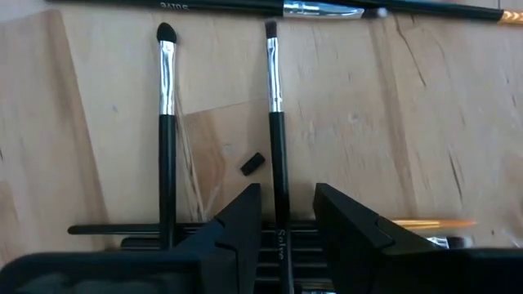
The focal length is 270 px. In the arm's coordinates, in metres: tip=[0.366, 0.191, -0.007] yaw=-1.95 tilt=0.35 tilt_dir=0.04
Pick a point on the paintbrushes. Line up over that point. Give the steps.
Paintbrushes: pixel (275, 122)
Going straight down, the gripper lands at: (292, 191)
Gap right in the image ≈ -0.006 m
Gap up in the image ≈ 0.029 m
Image right, in the arm's axes = (cos(yaw), sin(yaw)) = (cos(-1.95), sin(-1.95)) = (-0.370, -0.929)
Image up, in the arm's axes = (-sin(yaw), cos(yaw)) = (0.929, -0.370)
Move = gap right × image right + gap up × image up = -0.006 × (-0.370, -0.929) + 0.029 × (0.929, -0.370) = (0.029, -0.005) m
Goal = tip + move = (0.366, 0.191) + (0.029, -0.005) = (0.395, 0.186) m
Distance to move = √(0.029² + (-0.005)²) = 0.029 m
Lined up already (within 0.02 m)? 0.029 ≥ 0.02, so no
